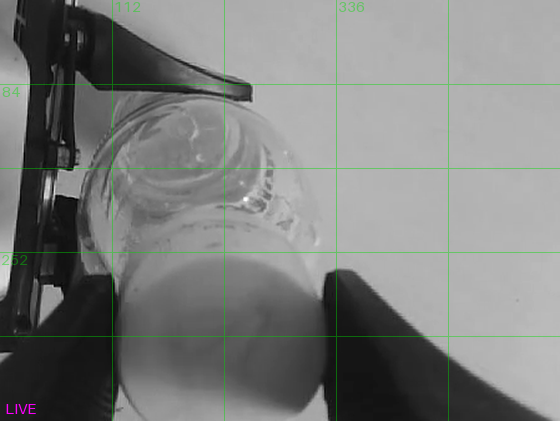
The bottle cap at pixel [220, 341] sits 19 millimetres from the gripper's fingertips.
